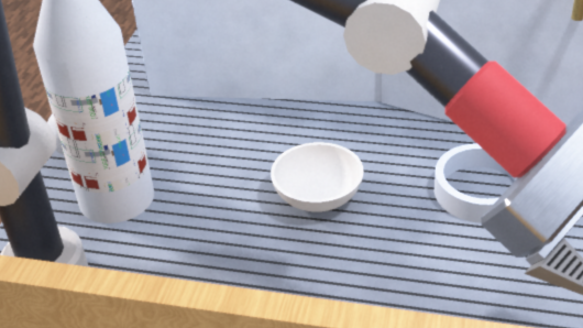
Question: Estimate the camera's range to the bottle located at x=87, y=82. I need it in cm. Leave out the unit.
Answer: 74

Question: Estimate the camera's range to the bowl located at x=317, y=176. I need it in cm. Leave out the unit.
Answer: 87

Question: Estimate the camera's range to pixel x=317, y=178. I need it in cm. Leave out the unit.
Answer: 87

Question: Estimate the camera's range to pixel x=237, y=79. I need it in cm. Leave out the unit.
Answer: 98

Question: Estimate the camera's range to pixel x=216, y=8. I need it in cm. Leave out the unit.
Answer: 92

